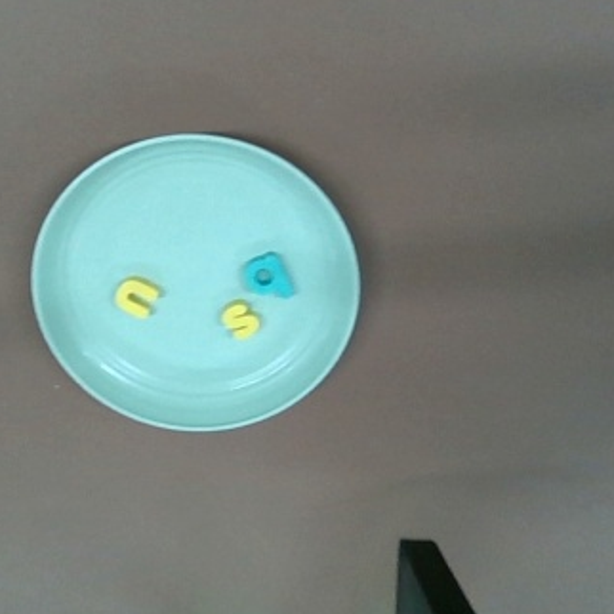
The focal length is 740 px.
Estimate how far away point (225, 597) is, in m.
0.59
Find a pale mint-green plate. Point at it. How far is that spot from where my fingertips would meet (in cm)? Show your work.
Where the fingertips would meet: pixel (188, 555), depth ≈ 16.4 cm
Pale mint-green plate: pixel (170, 212), depth ≈ 45.1 cm
Ahead = object depth - fingertip depth = 45.1 - 16.4 = 28.7 cm
Right of the fingertips ≈ -3.0 cm
Down from the fingertips ≈ -10.5 cm
Straight-line distance = sqrt(ahead^2 + right^2 + down^2) = sqrt(28.7^2 + (-3.0)^2 + (-10.5)^2) = 30.7 cm
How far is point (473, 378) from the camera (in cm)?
49.9
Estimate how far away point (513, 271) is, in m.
0.47
